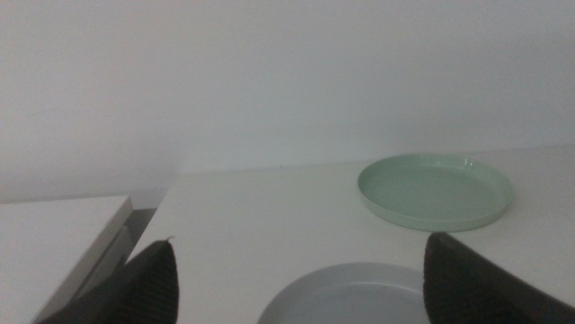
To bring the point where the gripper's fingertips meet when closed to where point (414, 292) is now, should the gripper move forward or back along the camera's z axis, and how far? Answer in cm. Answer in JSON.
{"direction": "forward", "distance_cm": 24.8}

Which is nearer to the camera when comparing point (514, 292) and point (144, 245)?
point (514, 292)

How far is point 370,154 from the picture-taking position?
2.114 ft

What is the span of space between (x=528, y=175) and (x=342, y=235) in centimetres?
28.3

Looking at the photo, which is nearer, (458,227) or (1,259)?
(458,227)

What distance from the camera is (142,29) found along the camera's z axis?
0.566 metres

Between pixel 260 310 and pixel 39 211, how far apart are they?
0.401 metres

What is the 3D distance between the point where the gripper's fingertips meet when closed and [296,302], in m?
0.253

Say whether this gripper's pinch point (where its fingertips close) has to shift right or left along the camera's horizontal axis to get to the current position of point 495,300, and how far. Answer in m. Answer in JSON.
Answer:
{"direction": "right", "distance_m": 0.037}

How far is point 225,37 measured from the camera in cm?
57.0

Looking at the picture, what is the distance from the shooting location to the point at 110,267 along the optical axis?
515mm

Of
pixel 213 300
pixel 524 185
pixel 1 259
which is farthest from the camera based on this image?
pixel 524 185

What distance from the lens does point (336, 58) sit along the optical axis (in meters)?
0.581

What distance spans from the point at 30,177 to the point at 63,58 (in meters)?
0.217

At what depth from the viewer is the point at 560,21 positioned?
55.6 cm

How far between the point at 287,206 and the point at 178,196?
6.66 inches

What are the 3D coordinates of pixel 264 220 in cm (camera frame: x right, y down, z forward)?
(-3.4, 7.0, 51.2)

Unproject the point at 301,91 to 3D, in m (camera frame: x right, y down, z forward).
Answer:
(0.014, -0.108, 0.601)

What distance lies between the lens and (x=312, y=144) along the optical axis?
0.638 meters

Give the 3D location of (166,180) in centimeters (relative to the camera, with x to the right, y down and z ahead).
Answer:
(-20.5, 2.7, 66.7)

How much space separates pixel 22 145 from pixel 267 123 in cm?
38.7

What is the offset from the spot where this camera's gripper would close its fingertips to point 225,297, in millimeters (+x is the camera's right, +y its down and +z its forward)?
(-66, 98, 269)

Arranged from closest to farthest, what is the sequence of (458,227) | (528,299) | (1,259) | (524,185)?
(528,299) → (458,227) → (1,259) → (524,185)

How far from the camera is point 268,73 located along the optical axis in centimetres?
59.0

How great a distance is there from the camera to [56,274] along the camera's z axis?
43.9cm

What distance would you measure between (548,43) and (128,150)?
2.097 feet

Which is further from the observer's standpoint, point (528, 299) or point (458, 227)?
point (458, 227)
